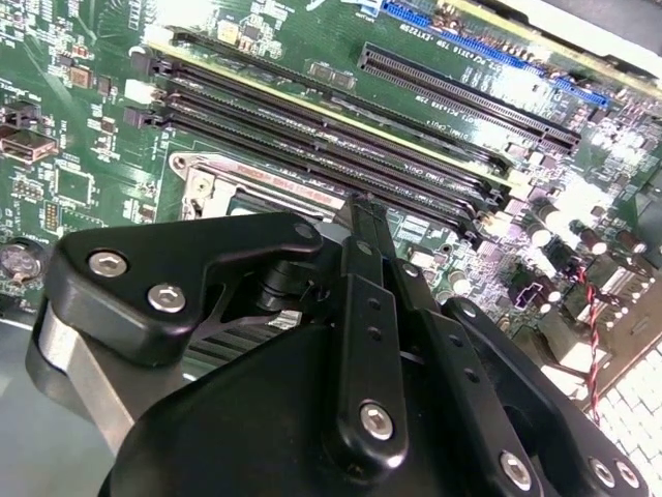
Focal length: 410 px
Please give distance of pixel 160,358 from pixel 295,384.
Options: 4.0 centimeters | 2.4 centimeters
-> 2.4 centimeters
Can you tell how far pixel 222,154 is from the camera?
Options: 8.0 centimeters | 17.4 centimeters | 5.4 centimeters | 11.8 centimeters
-> 17.4 centimeters
Could you estimate how much farther pixel 204,87 is from the camera than pixel 160,358?
Options: 4.3 centimeters | 8.6 centimeters | 2.1 centimeters
-> 8.6 centimeters
